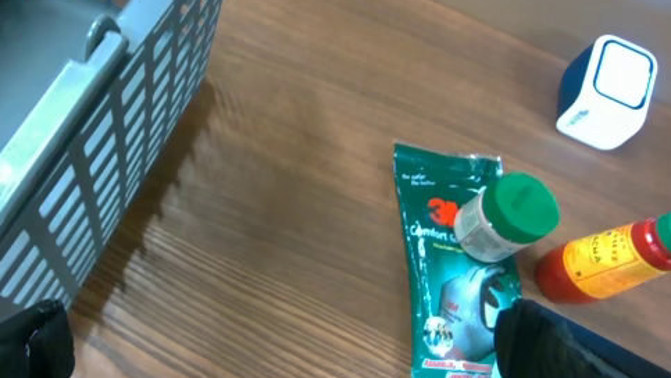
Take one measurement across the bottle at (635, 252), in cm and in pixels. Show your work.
Physical size: about 5.1 cm
Endpoints: (627, 225), (645, 281)
Size in the image = sqrt((645 - 627)^2 + (281 - 225)^2) = 59 px
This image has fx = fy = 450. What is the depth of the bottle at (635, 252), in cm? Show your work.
Distance from the camera = focal length * physical size / size in the image = 450 * 5.1 / 59 = 38.9 cm
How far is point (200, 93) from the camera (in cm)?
51.6
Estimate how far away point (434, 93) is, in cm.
59.6
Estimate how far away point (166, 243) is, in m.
0.423
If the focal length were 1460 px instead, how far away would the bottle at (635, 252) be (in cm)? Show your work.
Distance from the camera = focal length * physical size / size in the image = 1460 * 5.1 / 59 = 126.2 cm
